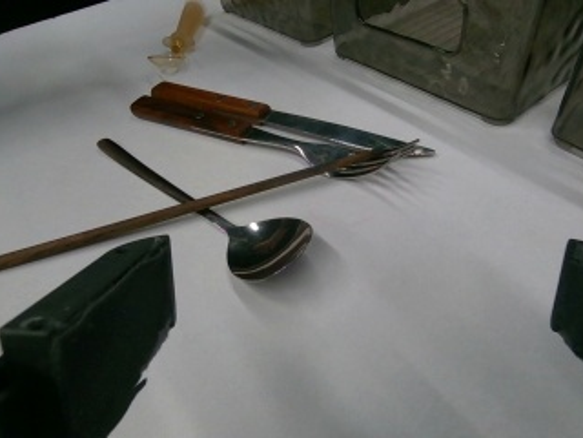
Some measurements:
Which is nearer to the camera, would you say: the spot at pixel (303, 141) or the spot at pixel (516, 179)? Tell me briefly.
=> The nearer one is the spot at pixel (516, 179).
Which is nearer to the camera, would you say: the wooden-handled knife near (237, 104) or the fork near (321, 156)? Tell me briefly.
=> The nearer one is the fork.
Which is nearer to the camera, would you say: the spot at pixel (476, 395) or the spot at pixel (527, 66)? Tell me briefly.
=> The nearer one is the spot at pixel (476, 395).
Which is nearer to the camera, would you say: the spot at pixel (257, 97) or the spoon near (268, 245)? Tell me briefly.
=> The nearer one is the spoon near (268, 245).
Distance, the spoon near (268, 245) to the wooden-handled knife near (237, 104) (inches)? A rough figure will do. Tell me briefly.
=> roughly 5 inches
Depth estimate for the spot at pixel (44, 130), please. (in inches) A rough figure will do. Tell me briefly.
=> That's 12 inches.
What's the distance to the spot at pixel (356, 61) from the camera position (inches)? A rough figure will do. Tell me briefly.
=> Its depth is about 11 inches.
